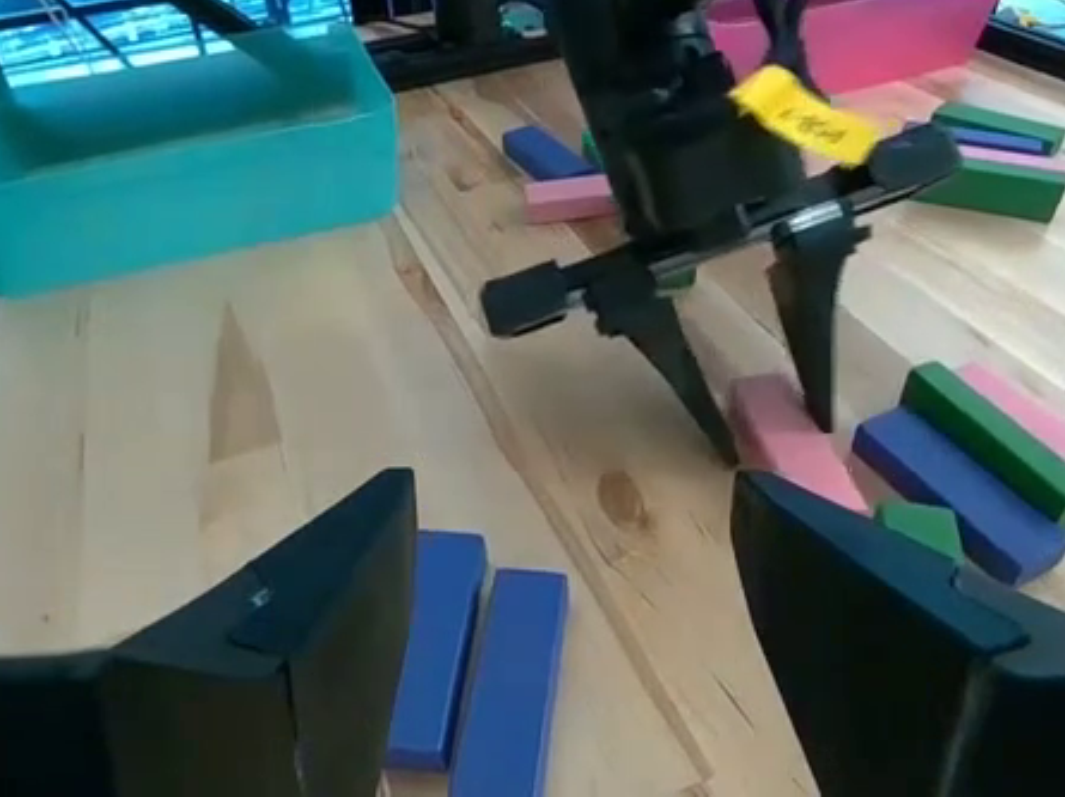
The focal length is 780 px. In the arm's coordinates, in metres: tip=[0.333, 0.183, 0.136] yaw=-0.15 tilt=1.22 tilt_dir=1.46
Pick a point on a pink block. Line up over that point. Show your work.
Pink block: at (790, 443)
Spot straight below the gripper: below the picture
Gap right in the picture ≈ 0.078 m
Gap up in the picture ≈ 0.133 m
Picture right, in the arm's axes = (cos(yaw), sin(yaw)) = (cos(-0.15), sin(-0.15)) = (0.989, -0.149)
Picture up, in the arm's axes = (-sin(yaw), cos(yaw)) = (0.149, 0.989)
Move = gap right × picture right + gap up × picture up = 0.078 × (0.989, -0.149) + 0.133 × (0.149, 0.989) = (0.097, 0.120) m
Goal = tip + move = (0.333, 0.183) + (0.097, 0.120) = (0.430, 0.303) m
Distance to move = √(0.097² + 0.120²) = 0.154 m
Lined up to begin with (within 0.02 m)? 0.154 ≥ 0.02, so no
